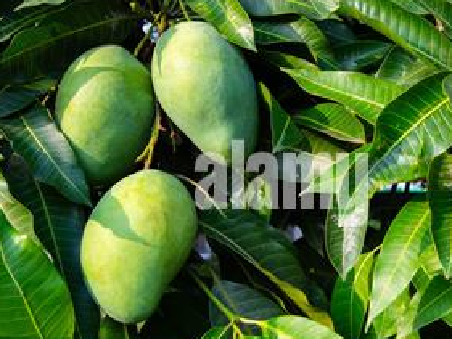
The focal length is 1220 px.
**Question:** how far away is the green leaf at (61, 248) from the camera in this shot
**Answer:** 90.7 cm

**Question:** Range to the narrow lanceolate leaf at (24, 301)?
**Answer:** 82.8 cm

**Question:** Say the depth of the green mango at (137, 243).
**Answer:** 87.4 cm

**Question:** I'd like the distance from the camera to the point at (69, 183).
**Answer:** 89.6 cm

